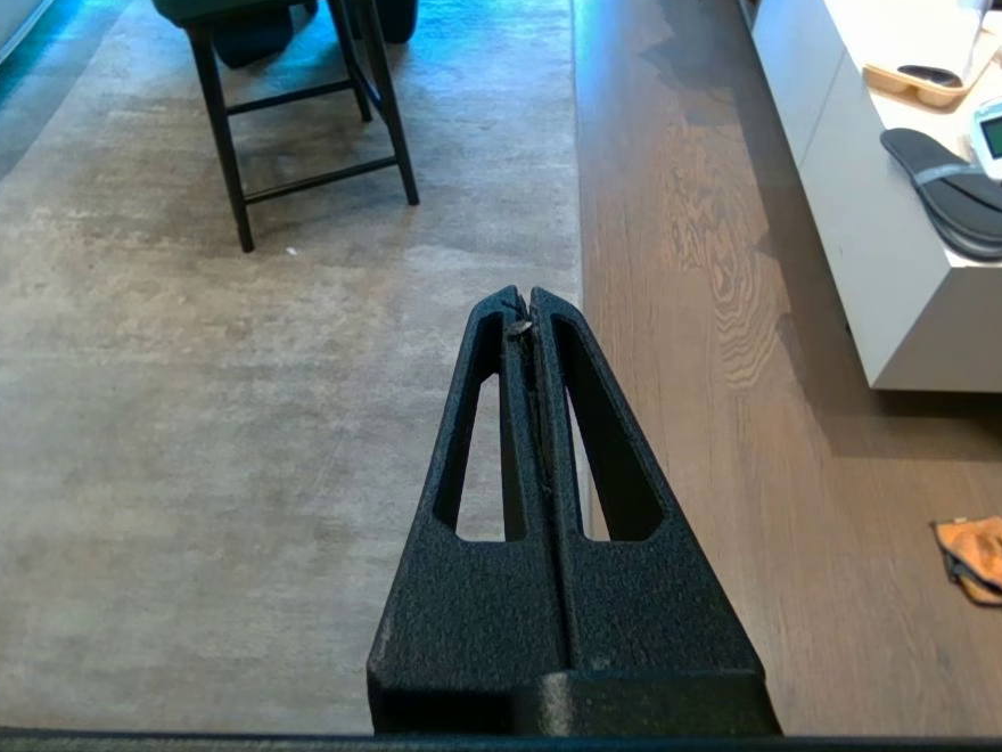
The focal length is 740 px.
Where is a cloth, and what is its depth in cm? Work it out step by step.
Pixel: (991, 560)
Opposite edges: (988, 517), (994, 606)
Size in the image = sqrt((994 - 988)^2 + (606 - 517)^2) = 89 px
True size: about 13.7 cm
Depth = focal length * true size / size in the image = 740 * 13.7 / 89 = 113.9 cm
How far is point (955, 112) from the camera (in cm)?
122.5
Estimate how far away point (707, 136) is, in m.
1.885
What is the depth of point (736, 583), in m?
1.171
